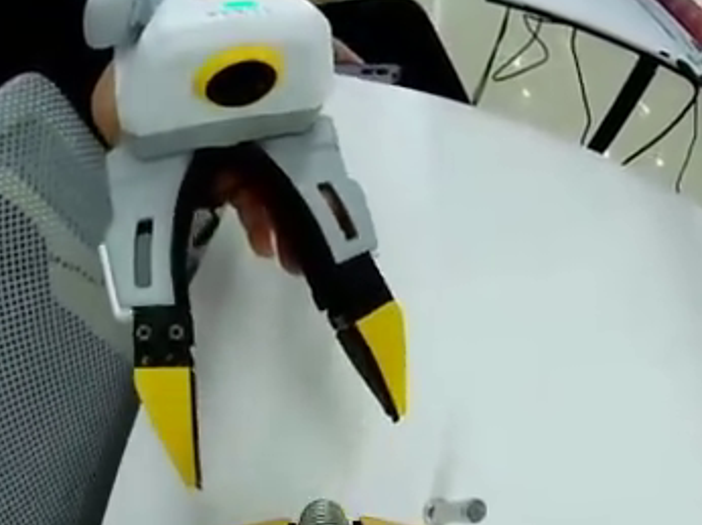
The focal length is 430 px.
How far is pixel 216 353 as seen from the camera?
0.824 feet

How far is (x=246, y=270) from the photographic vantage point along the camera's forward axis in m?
0.288

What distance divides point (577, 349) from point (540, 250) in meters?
0.087

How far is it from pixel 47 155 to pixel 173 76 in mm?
122

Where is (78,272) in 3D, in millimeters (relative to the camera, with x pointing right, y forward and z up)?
(-153, 210, 0)

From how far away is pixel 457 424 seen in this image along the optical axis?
0.793ft

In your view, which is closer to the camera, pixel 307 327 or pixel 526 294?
pixel 307 327

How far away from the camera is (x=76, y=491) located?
0.199 meters

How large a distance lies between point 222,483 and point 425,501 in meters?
0.116

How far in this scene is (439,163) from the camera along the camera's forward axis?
1.216 feet

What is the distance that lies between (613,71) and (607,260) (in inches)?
111.83

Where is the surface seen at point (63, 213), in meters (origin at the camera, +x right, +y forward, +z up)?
(-0.152, 0.194, 0.033)

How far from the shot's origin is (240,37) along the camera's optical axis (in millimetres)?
108

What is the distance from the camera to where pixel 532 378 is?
0.265 metres

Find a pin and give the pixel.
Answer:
[455, 509]

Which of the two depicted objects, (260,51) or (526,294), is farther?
(526,294)

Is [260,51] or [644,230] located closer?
[260,51]

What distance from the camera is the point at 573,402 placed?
0.847 feet
